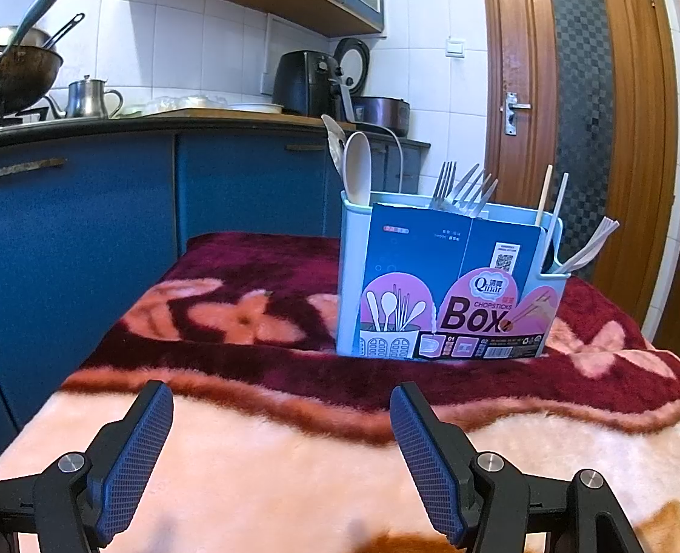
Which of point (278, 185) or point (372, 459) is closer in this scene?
point (372, 459)

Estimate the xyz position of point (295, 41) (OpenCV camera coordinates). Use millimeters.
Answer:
(-160, -1038, 1412)

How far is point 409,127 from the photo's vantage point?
1589 millimetres

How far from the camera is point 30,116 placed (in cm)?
50.8

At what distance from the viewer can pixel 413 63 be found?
4.860 feet

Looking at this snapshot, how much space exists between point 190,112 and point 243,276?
0.361 m

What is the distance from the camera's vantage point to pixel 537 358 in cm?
28.2

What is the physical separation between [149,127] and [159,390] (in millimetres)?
548

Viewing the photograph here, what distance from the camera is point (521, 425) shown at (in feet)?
0.657

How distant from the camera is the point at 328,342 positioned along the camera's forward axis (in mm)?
308

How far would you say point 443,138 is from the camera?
1523mm

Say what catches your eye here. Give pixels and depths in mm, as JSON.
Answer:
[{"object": "white spoon", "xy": [356, 170], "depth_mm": 251}, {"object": "light blue utensil holder", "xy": [451, 291], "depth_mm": 248}, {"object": "wooden door", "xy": [579, 116], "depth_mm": 1179}, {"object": "blanket-covered table", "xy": [294, 479], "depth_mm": 159}]

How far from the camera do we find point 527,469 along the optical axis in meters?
0.167

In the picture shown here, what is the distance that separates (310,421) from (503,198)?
1481mm

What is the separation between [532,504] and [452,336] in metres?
0.202

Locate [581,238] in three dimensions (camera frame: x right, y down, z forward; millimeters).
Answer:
(1012, -161, 1316)

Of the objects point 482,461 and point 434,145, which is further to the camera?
point 434,145

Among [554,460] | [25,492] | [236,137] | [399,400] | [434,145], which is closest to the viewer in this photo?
[25,492]
